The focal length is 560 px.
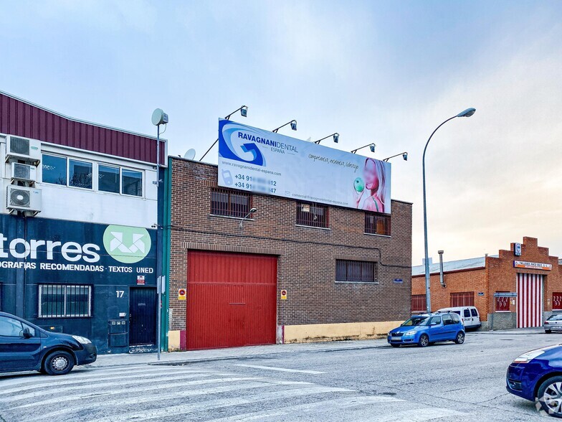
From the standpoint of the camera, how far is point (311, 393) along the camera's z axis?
976 centimetres

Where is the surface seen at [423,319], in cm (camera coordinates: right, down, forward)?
(595, 454, 2328)

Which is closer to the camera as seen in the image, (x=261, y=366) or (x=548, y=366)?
(x=548, y=366)

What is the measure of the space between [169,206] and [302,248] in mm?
6802

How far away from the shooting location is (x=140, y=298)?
19.7 m

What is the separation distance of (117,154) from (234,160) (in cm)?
477

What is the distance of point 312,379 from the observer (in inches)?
466

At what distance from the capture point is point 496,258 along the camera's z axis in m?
39.4

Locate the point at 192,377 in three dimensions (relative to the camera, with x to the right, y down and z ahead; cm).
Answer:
(-184, 347, 1159)

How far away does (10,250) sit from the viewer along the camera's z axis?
54.9 ft

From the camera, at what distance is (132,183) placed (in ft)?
65.0

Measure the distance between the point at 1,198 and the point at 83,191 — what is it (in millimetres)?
2533

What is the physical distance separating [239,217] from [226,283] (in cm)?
268

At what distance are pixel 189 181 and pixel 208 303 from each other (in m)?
4.69

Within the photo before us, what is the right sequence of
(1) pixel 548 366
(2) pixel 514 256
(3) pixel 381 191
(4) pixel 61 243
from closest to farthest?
(1) pixel 548 366
(4) pixel 61 243
(3) pixel 381 191
(2) pixel 514 256

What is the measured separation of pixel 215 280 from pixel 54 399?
40.9 feet

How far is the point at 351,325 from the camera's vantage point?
2627 centimetres

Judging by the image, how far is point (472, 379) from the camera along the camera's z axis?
12000 mm

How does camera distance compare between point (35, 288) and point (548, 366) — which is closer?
point (548, 366)

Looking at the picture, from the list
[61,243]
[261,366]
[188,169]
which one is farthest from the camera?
[188,169]

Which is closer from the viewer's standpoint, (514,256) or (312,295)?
(312,295)

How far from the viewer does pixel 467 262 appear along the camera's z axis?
4506 cm

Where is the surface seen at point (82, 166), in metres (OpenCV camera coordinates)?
(-6.66, -1.50, 18.64)
